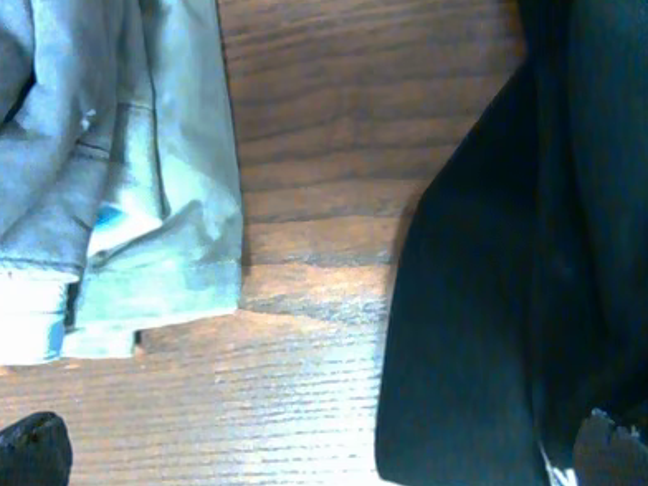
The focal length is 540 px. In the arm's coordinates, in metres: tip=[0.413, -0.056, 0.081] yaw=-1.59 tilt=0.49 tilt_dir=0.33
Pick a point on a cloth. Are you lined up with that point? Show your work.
Cloth: at (10, 93)
Spot straight below the gripper: (369, 347)
Offset right in the picture ~ -0.080 m
Offset up in the picture ~ 0.070 m
Picture right, in the arm's axes = (cos(yaw), sin(yaw)) = (cos(-1.59), sin(-1.59)) = (-0.019, -1.000)
Picture up, in the arm's axes = (-sin(yaw), cos(yaw)) = (1.000, -0.019)
Move = offset right * picture right + offset up * picture up = -0.080 * (-0.019, -1.000) + 0.070 * (1.000, -0.019) = (0.072, 0.079) m
New position = tip + move = (0.413, -0.056) + (0.072, 0.079) = (0.485, 0.023) m
Length of the move = sqrt(0.072**2 + 0.079**2) = 0.107 m
Lined up (within 0.02 m)? 0.107 >= 0.02, so no
